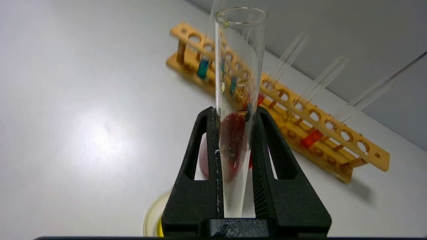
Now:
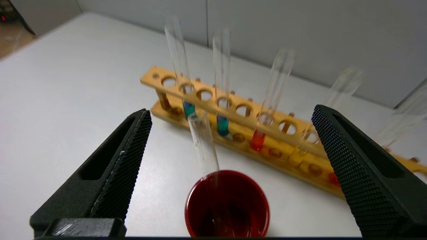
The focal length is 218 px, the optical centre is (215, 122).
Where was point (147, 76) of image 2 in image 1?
[177, 29]
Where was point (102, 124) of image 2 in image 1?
[120, 63]
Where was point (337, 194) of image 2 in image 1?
[303, 154]
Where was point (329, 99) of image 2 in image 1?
[322, 75]
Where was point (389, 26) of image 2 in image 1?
[366, 39]
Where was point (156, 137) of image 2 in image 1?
[169, 85]
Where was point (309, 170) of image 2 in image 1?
[287, 134]
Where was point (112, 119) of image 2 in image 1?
[129, 61]
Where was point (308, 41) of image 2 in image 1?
[306, 36]
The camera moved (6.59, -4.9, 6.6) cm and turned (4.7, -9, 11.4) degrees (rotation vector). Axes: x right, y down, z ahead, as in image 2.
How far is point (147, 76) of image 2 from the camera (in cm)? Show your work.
In image 1: (177, 29)
Lens distortion: small
With the camera's turn undone = (177, 29) rotated by (-4.7, 9, -11.4) degrees = (197, 56)
Shift in x = 197 - 147 = 50 px
Pixels from centre = 197 - 215 = -18 px
Depth = (focal length * move right - pixels from centre * move ahead) / shift = (218 * 6.59 - (-18) * 6.6) / 50 = (1436.62 - (-118.8)) / 50 = 1555.42 / 50 = 31.1 cm
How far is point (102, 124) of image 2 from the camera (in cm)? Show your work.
In image 1: (120, 63)
Lens distortion: small
With the camera's turn undone = (120, 63) rotated by (-4.7, 9, -11.4) degrees = (152, 100)
Shift in x = 152 - 102 = 50 px
Pixels from centre = 152 - 215 = -63 px
Depth = (focal length * move right - pixels from centre * move ahead) / shift = (218 * 6.59 - (-63) * 6.6) / 50 = (1436.62 - (-415.8)) / 50 = 1852.42 / 50 = 37.0 cm
